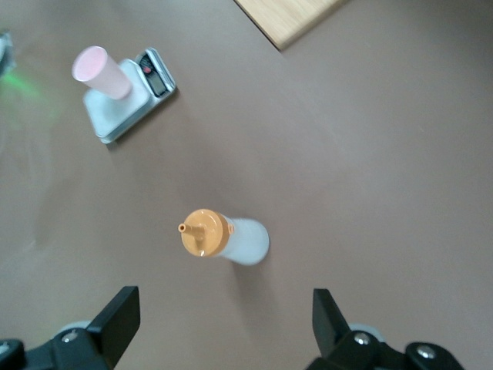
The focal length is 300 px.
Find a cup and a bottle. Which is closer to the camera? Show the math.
Cup: pixel (100, 72), depth: about 54.5 cm
Bottle: pixel (223, 238), depth: about 32.7 cm
Comparison: 32.7 < 54.5
Closer: bottle
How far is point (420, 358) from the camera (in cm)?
9.3
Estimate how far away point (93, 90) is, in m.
0.67
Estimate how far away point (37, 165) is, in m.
0.73
